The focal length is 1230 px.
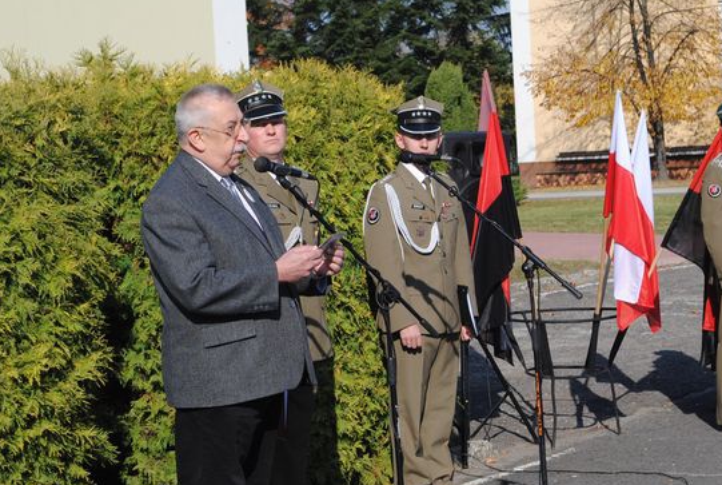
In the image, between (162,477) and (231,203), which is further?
(162,477)

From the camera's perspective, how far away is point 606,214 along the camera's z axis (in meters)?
8.50

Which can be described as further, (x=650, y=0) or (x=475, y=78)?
(x=475, y=78)

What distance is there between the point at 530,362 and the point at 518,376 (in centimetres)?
60

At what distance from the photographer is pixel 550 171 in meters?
42.4

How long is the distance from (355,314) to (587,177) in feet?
117

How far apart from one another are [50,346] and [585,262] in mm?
12666

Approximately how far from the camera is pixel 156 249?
4.09 m

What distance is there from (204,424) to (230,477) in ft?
0.68

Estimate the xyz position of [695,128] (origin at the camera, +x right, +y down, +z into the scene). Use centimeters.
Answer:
(1094, -370, 4025)

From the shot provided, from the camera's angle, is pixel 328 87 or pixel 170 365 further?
pixel 328 87

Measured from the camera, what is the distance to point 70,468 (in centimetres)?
529

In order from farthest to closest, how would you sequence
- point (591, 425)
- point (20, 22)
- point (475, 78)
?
point (475, 78)
point (20, 22)
point (591, 425)

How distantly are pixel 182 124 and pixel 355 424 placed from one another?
8.74 ft

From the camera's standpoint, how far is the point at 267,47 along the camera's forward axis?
55.3 metres

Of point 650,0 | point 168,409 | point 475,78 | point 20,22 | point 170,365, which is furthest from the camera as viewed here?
point 475,78

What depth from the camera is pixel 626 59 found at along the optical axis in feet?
131

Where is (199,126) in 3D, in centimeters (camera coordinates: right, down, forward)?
(-55, -40, 421)

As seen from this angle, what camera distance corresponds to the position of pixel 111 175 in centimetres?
581

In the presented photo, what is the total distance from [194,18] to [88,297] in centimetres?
815

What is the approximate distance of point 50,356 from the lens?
200 inches

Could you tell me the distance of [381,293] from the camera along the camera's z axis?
15.6 ft

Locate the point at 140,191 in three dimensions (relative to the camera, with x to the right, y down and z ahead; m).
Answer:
(-1.05, -0.24, 5.85)
